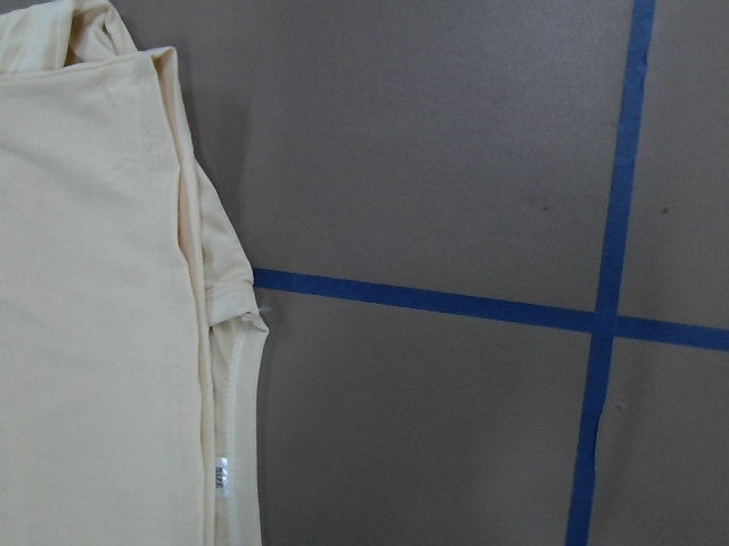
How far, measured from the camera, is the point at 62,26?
273 mm

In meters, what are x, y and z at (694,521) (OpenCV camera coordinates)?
(0.150, 0.115, 0.240)

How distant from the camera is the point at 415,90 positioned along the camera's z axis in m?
0.27

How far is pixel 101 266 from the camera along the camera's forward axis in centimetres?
27.3

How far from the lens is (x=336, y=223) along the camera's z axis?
0.27 metres

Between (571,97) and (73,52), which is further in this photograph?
(73,52)

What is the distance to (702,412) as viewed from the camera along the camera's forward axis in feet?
0.80

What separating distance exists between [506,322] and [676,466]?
101 mm

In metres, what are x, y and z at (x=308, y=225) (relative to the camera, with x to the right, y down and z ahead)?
(-0.030, -0.023, 0.269)

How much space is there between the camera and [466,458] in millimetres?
253

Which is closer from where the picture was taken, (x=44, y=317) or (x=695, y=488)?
(x=695, y=488)

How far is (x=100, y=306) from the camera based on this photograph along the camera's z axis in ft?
0.89

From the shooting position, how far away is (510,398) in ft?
0.83

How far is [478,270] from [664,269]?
86 millimetres

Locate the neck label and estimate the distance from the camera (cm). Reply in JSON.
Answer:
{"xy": [221, 472], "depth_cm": 26.7}

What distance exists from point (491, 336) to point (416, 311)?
0.125 ft

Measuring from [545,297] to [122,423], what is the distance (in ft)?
0.73
